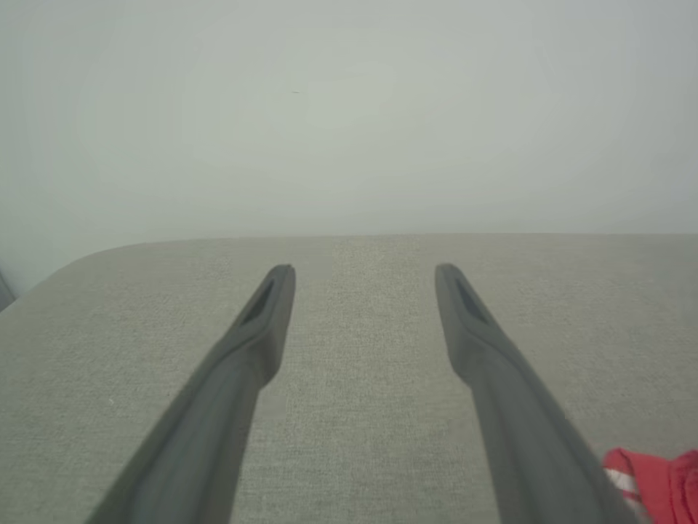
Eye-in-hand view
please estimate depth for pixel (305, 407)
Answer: Approximately 9.4 in
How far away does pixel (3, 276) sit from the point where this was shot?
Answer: Approximately 29.2 in
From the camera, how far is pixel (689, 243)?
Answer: Approximately 15.8 in
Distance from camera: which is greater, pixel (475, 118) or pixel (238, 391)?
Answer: Pixel (475, 118)
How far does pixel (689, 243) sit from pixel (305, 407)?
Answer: Approximately 19.7 in
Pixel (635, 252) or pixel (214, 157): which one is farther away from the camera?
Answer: Pixel (214, 157)
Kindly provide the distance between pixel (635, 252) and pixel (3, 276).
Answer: Approximately 43.2 in
